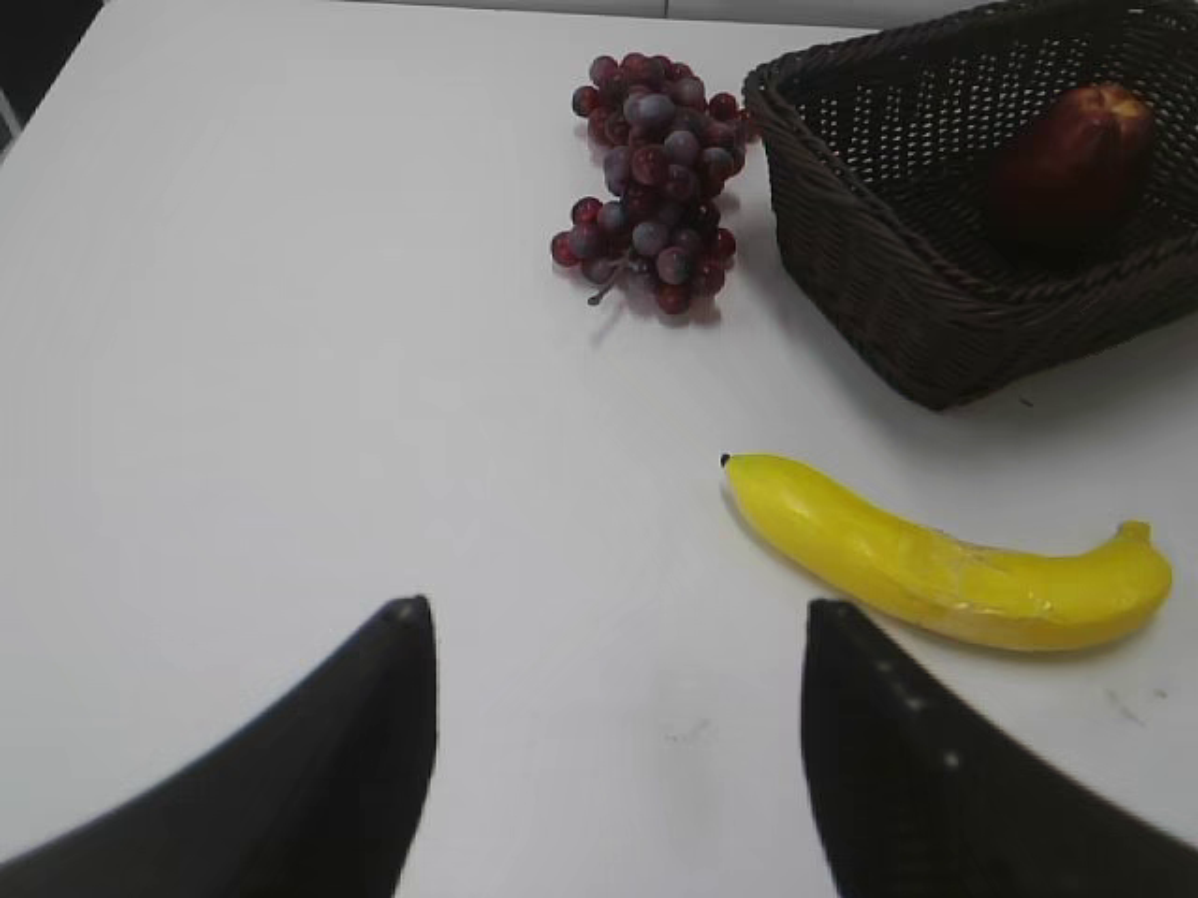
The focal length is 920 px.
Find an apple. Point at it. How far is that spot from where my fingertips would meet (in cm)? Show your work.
Where the fingertips would meet: at (620, 690), depth ≈ 12.0 cm
Apple: at (1071, 158), depth ≈ 44.9 cm
Forward = object depth − fingertip depth = 44.9 − 12.0 = 32.9 cm
Right of the fingertips ≈ 22.6 cm
Down from the fingertips ≈ -16.1 cm
Straight-line distance = √(forward² + right² + down²) = √(32.9² + 22.6² + (-16.1)²) = 43.0 cm
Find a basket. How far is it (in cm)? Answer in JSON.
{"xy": [880, 302], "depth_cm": 40.3}
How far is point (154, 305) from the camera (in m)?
0.439
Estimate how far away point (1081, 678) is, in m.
0.358
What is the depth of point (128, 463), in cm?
38.2
